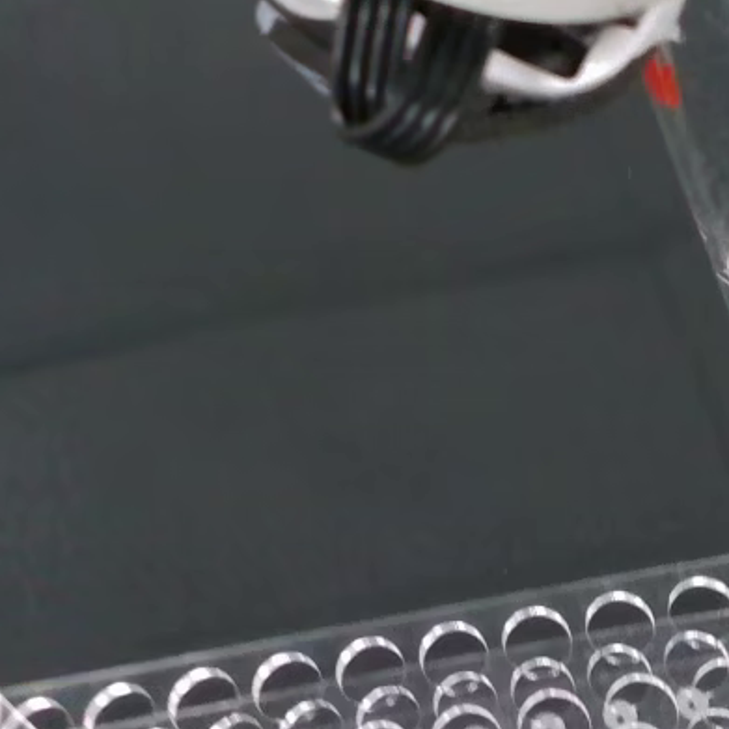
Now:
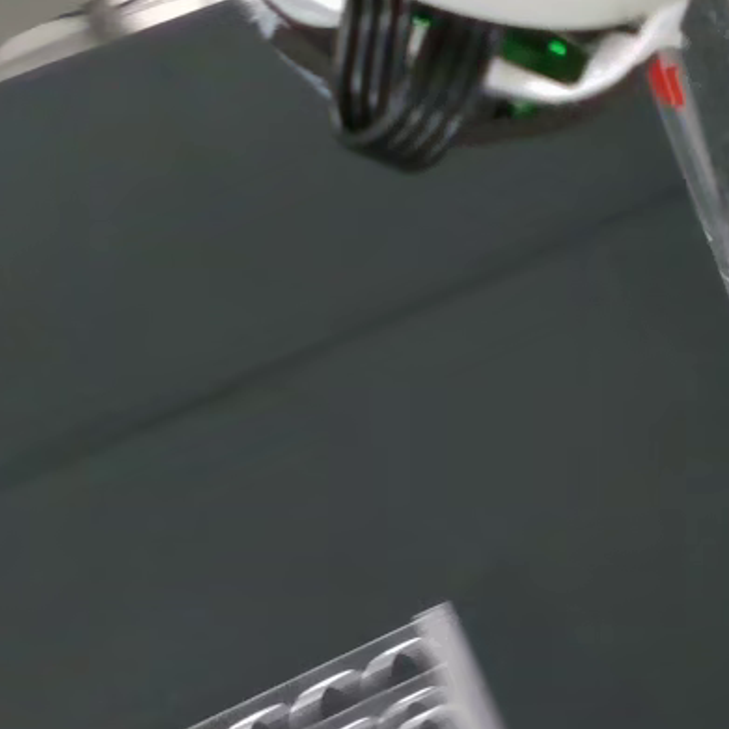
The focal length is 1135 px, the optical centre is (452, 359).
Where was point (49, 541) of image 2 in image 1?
[371, 372]
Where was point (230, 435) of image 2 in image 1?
[565, 307]
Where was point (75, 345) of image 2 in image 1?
[417, 183]
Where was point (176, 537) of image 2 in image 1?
[498, 398]
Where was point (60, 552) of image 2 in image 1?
[381, 386]
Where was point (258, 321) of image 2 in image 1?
[608, 195]
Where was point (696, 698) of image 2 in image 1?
out of view
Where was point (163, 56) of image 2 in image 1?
out of view
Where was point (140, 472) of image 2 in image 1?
[469, 324]
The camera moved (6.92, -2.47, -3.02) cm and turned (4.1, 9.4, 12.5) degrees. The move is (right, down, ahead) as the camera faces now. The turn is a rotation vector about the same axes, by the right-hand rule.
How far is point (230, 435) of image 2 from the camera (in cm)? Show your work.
In image 1: (565, 307)
Lens distortion: small
Without the rotation = (565, 307) rotated by (-4.1, -9.4, -12.5) degrees = (375, 385)
Disparity in x = 375 - 230 = 145 px
Pixels from centre = 375 - 452 = -77 px
Depth = (focal length * move right - pixels from centre * move ahead) / disparity = (1135 * 6.92 - (-77) * (-3.02)) / 145 = (7854.2 - 232.54) / 145 = 7621.66 / 145 = 52.6 cm
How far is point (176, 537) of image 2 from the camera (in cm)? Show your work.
In image 1: (498, 398)
Lens distortion: small
Without the rotation = (498, 398) rotated by (-4.1, -9.4, -12.5) degrees = (329, 489)
Disparity in x = 329 - 176 = 153 px
Pixels from centre = 329 - 452 = -123 px
Depth = (focal length * move right - pixels from centre * move ahead) / disparity = (1135 * 6.92 - (-123) * (-3.02)) / 153 = (7854.2 - 371.46) / 153 = 7482.74 / 153 = 48.9 cm
